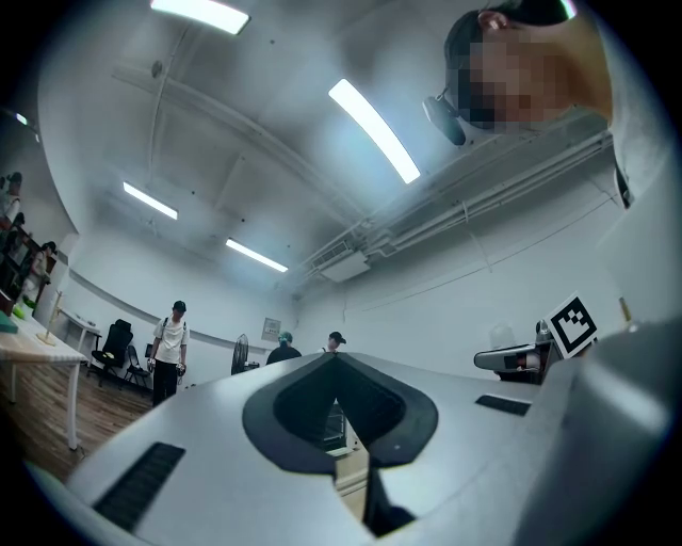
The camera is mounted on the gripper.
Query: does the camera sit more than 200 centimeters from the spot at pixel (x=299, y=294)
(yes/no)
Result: Yes
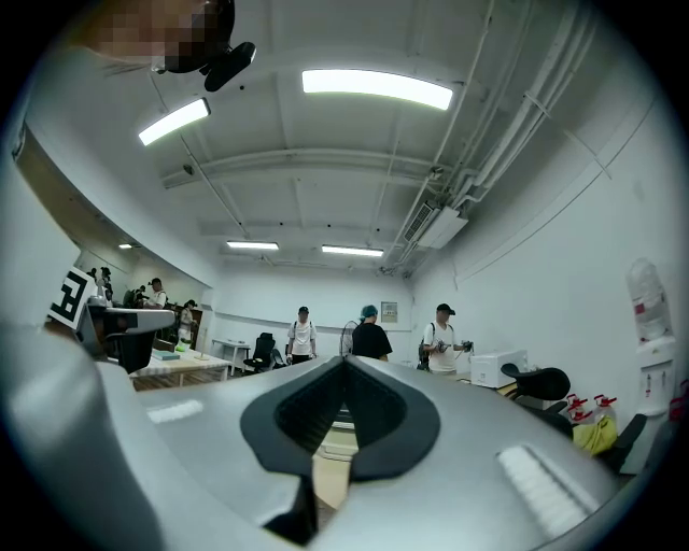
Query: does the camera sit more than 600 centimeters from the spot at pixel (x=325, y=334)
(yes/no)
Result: No
